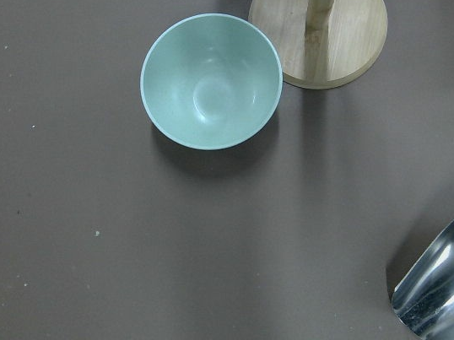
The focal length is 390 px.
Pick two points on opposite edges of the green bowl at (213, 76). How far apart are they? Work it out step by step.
True size ≈ 13.3 cm
Edges: (140, 81), (282, 81)
Size in pixels = 282 - 140 = 142 px
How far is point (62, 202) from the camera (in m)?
0.409
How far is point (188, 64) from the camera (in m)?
0.406
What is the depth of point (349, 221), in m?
0.391
